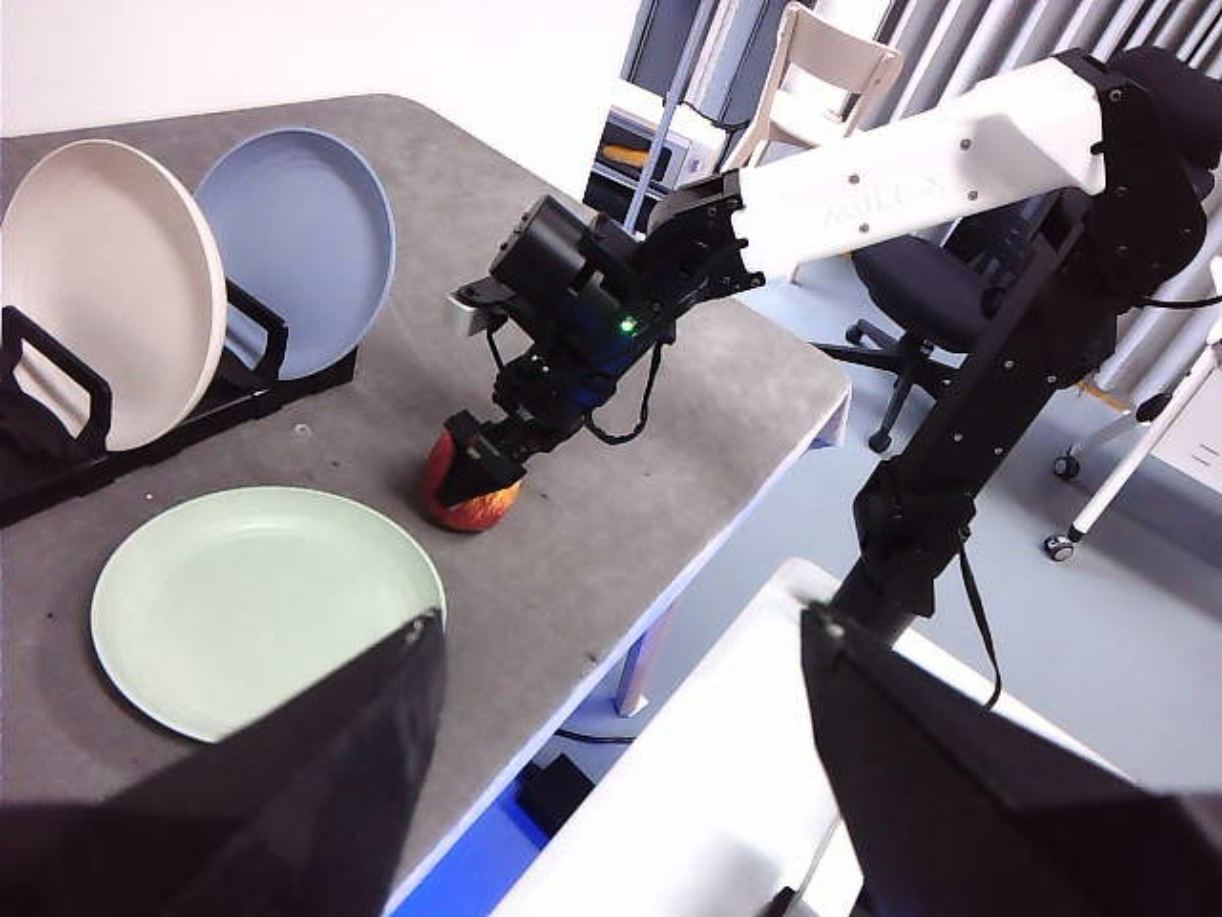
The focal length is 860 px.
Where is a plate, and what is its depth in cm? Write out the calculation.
Position in the image: (243, 593)
Edge pixels: (109, 674), (381, 515)
Apparent size = sqrt((381 - 109)**2 + (674 - 515)**2) = 315 px
Physical size ~ 18.9 cm
Distance = focal length * physical size / apparent size = 860 * 18.9 / 315 = 51.6 cm
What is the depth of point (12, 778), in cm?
43.5
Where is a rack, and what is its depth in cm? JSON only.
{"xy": [52, 467], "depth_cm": 56.0}
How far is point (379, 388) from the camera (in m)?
0.752
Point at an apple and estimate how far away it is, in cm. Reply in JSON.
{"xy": [478, 514], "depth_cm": 64.3}
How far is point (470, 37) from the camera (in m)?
1.322
